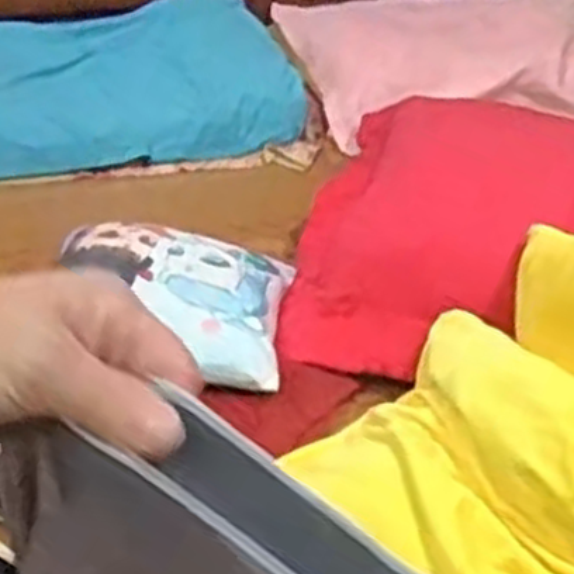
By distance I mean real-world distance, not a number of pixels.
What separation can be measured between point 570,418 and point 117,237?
0.554 meters

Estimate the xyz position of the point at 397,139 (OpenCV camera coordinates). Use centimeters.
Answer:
(14.5, -19.6, 139.4)

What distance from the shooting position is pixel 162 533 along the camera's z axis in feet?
1.193

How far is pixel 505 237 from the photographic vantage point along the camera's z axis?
1.152m

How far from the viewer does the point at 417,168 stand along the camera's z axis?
4.203 feet

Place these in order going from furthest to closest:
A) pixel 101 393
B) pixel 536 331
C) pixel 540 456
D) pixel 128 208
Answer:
pixel 128 208 → pixel 536 331 → pixel 540 456 → pixel 101 393

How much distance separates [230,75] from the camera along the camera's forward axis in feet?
5.252

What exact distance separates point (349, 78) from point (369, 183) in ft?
1.487

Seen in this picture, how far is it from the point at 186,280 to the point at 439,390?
293mm

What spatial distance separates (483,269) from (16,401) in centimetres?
85.9

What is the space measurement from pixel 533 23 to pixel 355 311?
0.908m

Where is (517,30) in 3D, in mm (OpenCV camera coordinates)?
(389, -439, 1817)

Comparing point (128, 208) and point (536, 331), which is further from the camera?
point (128, 208)

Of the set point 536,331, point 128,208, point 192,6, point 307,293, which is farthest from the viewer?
point 192,6

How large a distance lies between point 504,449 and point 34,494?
59.9 centimetres

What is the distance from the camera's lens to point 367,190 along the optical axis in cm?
131.0

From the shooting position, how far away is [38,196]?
4.783 feet

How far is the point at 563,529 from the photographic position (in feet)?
2.837

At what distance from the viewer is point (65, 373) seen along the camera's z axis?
1.120 ft

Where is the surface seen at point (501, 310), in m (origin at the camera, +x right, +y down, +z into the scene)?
(0.222, 0.025, 1.109)

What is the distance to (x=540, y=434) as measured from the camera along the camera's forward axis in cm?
87.2

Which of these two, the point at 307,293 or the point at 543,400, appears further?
the point at 307,293

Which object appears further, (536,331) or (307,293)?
(307,293)
